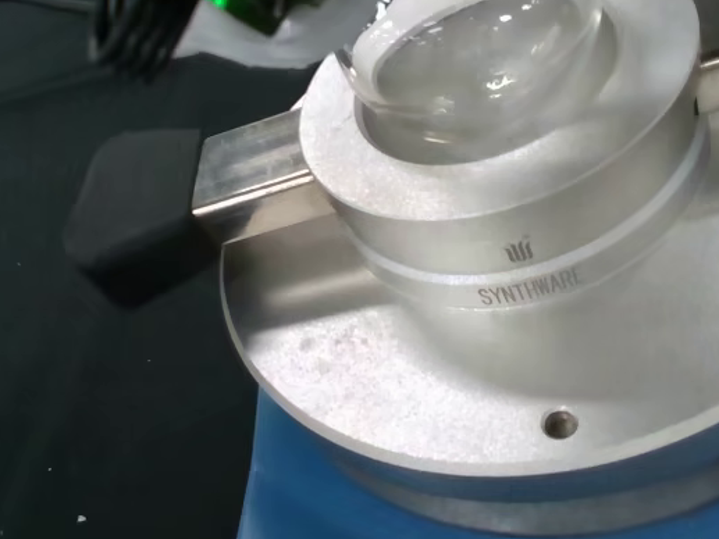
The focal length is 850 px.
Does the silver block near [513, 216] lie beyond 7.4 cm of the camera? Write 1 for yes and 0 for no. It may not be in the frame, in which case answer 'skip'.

1

